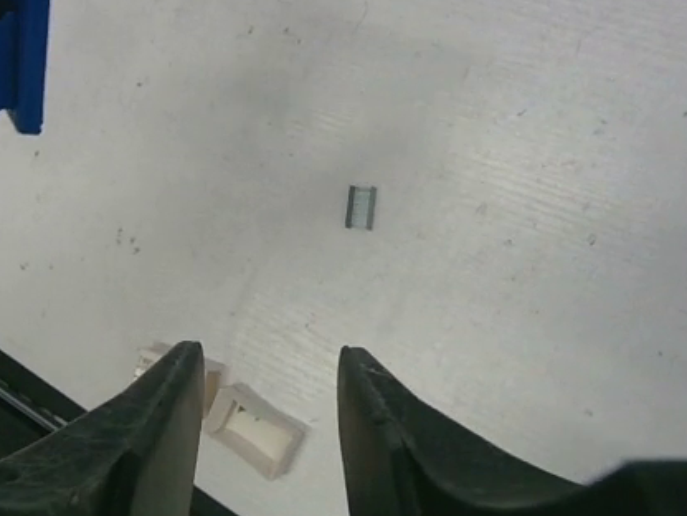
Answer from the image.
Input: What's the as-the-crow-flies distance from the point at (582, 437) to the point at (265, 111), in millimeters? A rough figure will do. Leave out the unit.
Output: 242
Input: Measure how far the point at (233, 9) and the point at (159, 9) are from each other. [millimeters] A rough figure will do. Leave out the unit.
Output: 56
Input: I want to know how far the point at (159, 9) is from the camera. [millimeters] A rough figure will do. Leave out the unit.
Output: 413
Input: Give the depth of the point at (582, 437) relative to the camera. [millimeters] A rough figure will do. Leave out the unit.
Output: 315
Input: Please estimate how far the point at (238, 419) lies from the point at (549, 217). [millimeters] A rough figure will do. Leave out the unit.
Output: 203
